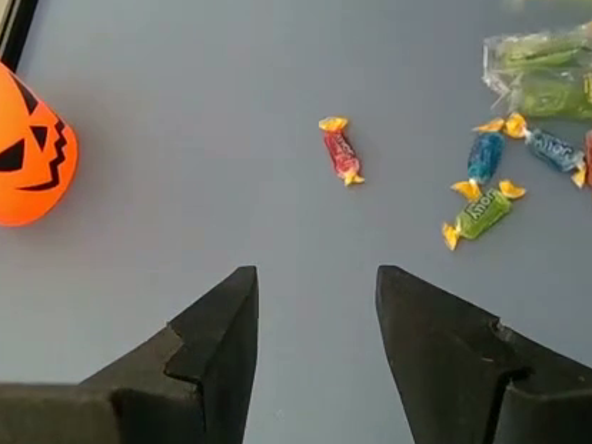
Compared with the jaws, the single red candy is off to the right.
Counting only the direction the gripper points, the single red candy is ahead of the jaw tips by 21.3 cm.
